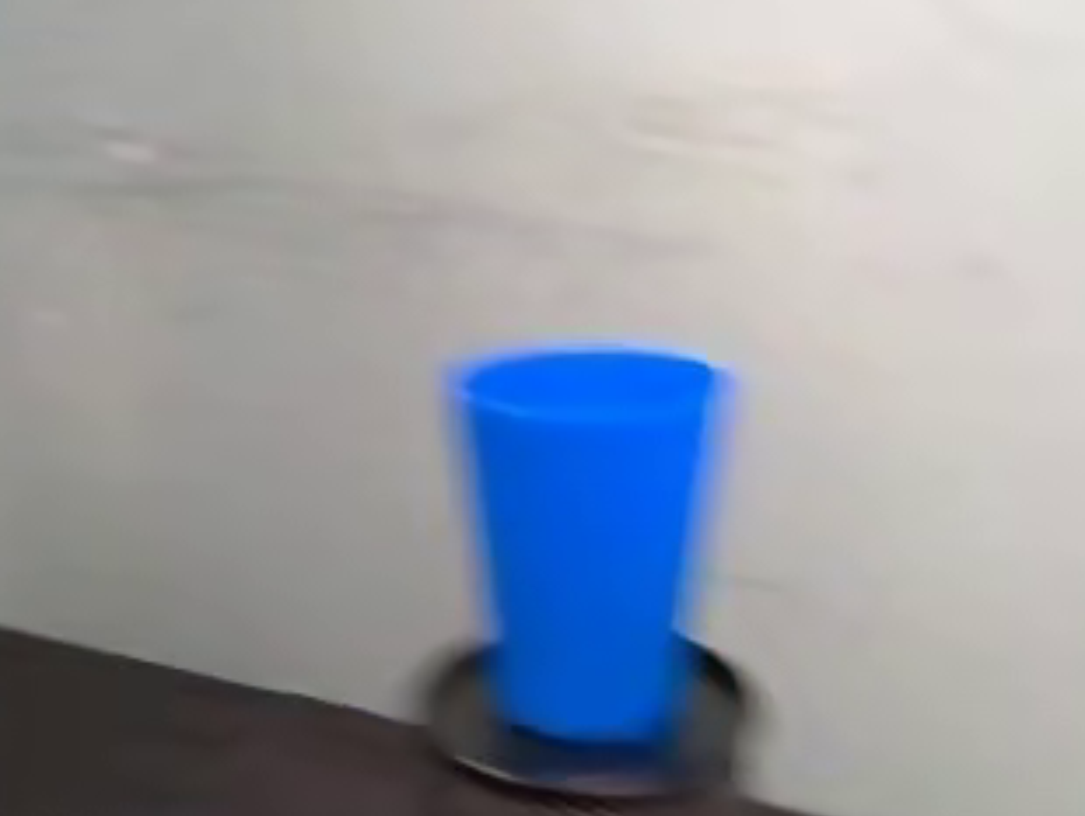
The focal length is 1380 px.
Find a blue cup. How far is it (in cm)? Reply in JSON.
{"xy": [589, 439], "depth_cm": 28.7}
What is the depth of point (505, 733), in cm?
32.6
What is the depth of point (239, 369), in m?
0.88
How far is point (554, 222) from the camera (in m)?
0.75
